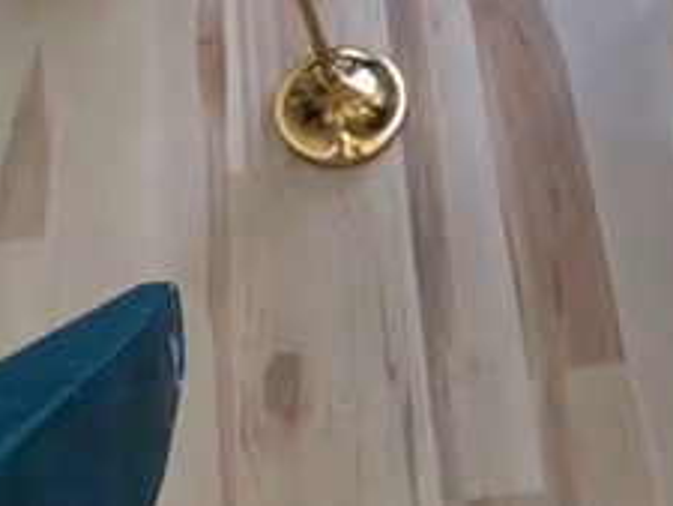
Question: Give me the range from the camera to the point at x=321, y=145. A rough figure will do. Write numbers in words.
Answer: Forty-eight centimetres

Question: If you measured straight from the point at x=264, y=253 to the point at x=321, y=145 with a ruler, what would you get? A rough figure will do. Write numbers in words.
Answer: Six centimetres

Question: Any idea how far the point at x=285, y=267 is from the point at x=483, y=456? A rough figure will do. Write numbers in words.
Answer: Thirteen centimetres

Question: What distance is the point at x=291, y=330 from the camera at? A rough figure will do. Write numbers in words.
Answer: Forty-six centimetres

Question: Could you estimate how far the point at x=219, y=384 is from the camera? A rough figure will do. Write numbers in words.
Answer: Forty-five centimetres

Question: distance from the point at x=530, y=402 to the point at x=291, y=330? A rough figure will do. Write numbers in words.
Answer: Eleven centimetres

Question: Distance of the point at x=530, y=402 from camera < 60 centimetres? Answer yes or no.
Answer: Yes

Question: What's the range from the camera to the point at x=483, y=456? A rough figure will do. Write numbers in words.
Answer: Forty-two centimetres

